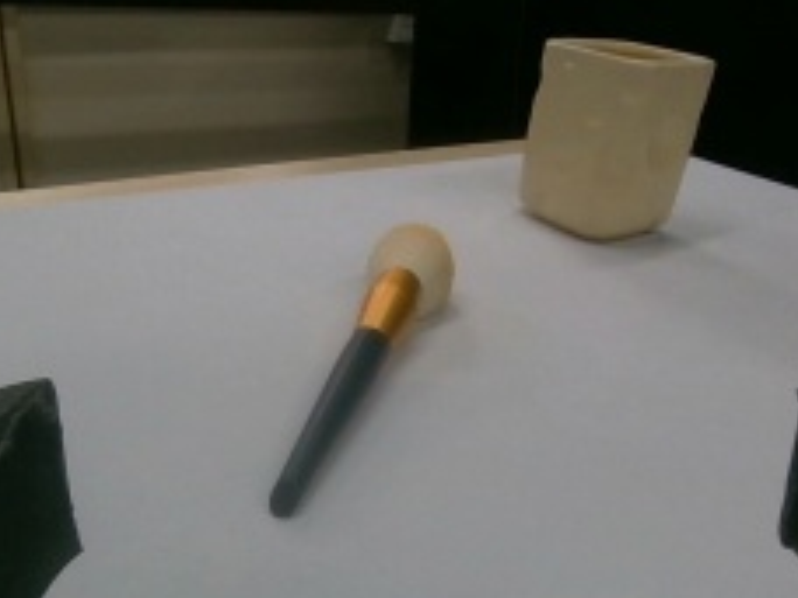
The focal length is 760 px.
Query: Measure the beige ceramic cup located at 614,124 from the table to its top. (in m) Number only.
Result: 0.108
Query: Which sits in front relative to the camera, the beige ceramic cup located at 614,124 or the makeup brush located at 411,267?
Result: makeup brush
